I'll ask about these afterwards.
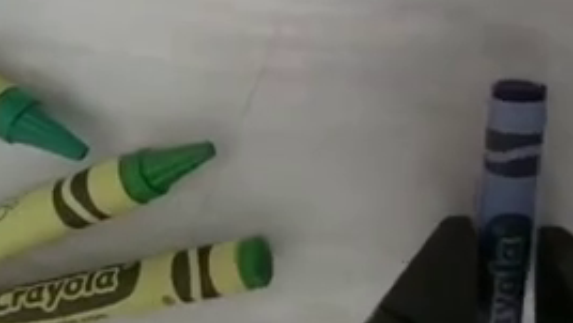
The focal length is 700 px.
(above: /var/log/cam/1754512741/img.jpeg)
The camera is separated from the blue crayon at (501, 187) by 8.9 cm.
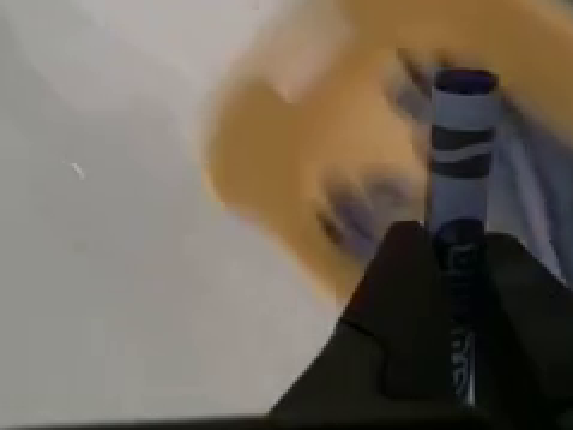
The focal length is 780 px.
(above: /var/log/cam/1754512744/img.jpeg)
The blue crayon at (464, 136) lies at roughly 10.3 cm from the camera.
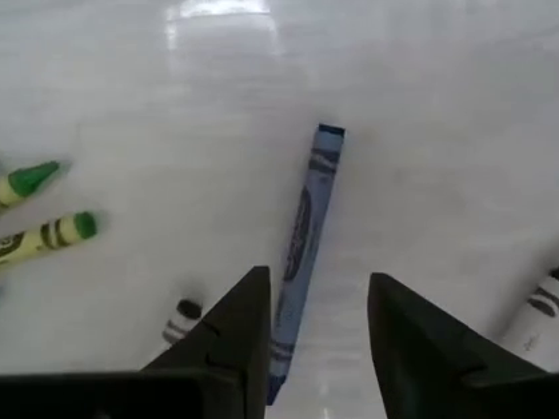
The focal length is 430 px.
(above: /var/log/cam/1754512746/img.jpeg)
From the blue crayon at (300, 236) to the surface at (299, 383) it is 5.2 cm.
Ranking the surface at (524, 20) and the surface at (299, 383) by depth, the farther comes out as the surface at (299, 383).
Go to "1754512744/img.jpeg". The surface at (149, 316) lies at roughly 30.1 cm from the camera.
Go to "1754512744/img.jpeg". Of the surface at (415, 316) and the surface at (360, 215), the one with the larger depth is the surface at (360, 215).
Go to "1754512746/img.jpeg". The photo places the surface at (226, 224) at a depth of 13.2 cm.
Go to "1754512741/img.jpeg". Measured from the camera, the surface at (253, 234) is 11.5 cm away.
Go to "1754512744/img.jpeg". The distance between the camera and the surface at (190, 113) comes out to 31.2 cm.
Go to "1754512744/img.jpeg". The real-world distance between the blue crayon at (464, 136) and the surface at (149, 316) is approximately 21.7 cm.
